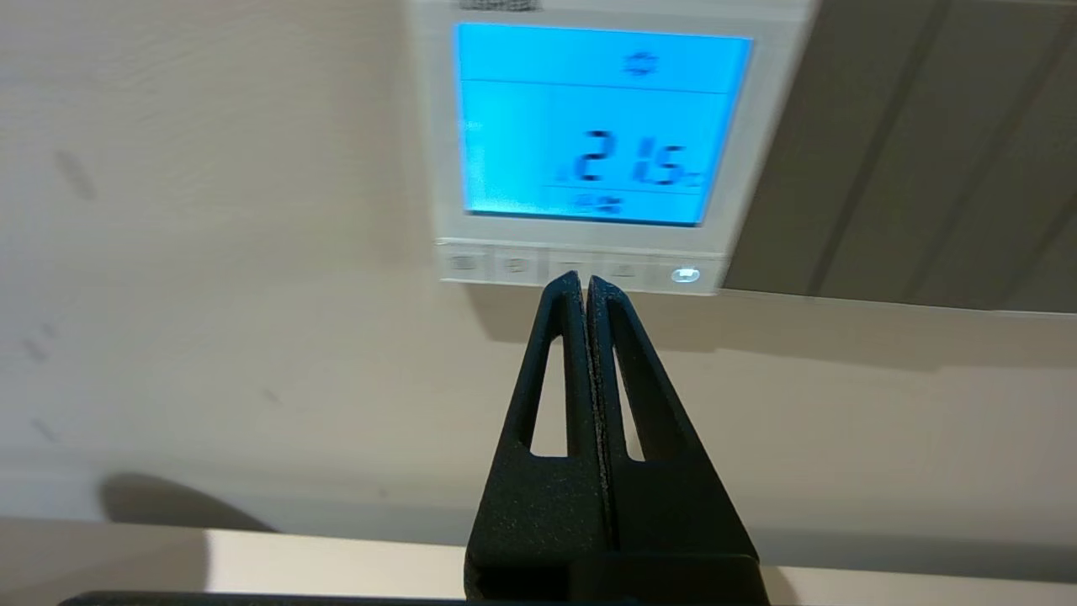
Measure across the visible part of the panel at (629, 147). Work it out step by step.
True size ≈ 8.4 cm
Edge pixels: (432, 147), (765, 147)
Size in pixels = 765 - 432 = 333 px
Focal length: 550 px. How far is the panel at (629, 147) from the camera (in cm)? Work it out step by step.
Distance from the camera = focal length × true size / size in pixels = 550 × 8.4 / 333 = 13.9 cm
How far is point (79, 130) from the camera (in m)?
0.161
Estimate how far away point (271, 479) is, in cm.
30.6
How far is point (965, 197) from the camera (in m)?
0.145
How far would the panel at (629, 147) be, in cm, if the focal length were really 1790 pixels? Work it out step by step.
Distance from the camera = focal length × true size / size in pixels = 1790 × 8.4 / 333 = 45.2 cm
